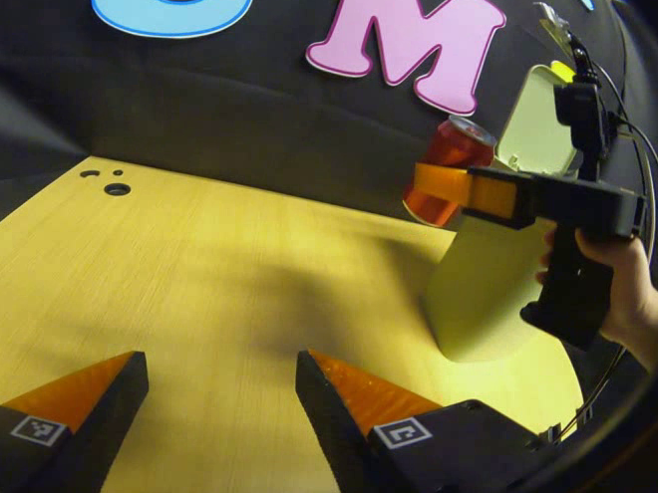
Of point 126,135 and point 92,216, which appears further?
point 126,135

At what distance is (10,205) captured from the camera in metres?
0.444

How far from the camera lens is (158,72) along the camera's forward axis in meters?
0.417

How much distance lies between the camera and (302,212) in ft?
2.262

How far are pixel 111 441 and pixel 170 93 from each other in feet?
1.919

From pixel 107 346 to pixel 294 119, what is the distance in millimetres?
512

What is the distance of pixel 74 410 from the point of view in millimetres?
72

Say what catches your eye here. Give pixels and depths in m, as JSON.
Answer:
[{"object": "pale green plastic garbage bin", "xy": [484, 288], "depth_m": 0.402}, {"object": "table", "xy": [179, 279], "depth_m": 0.399}]

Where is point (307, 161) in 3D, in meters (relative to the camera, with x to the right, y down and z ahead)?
(-0.038, -0.191, 0.622)

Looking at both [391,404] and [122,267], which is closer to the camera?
[391,404]

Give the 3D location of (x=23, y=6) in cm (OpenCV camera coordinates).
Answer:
(-48.4, -49.8, 19.8)

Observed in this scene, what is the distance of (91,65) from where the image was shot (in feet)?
1.187

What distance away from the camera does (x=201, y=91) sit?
18.38 inches

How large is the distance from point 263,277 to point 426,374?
0.299 metres

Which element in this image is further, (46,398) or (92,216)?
(92,216)

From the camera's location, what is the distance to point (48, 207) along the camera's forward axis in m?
0.387

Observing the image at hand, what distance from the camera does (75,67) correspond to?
1.151ft

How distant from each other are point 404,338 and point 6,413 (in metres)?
0.479
